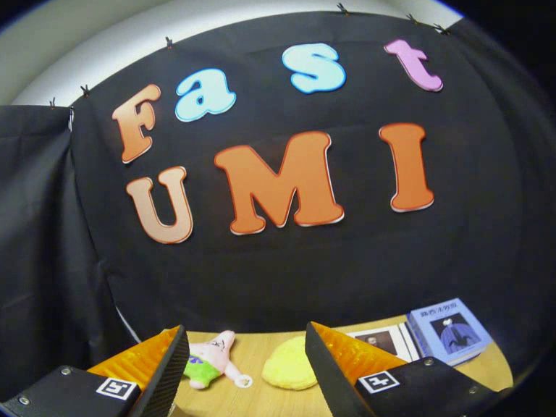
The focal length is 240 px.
- Is the spot at pixel (83,296) set back farther from the camera than the pink star-shaped plush toy seen at (217,359)? True or false?
- true
- If I'm looking through this camera, how far away is the spot at pixel (119,144), in mm?
- 807mm
- Could you estimate how far the spot at pixel (232,194) is from the camera, in mm?
- 730mm
